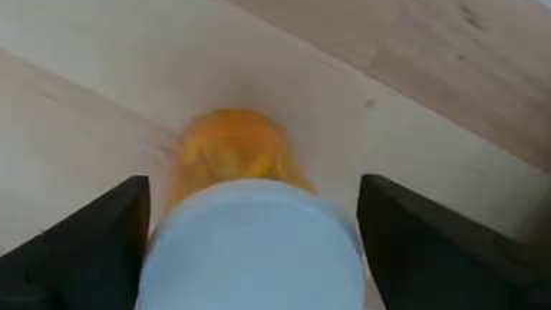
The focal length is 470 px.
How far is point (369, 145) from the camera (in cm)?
15.1
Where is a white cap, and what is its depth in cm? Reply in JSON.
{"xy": [253, 284], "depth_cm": 8.8}
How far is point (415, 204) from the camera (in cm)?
8.7
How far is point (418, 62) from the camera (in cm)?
14.2
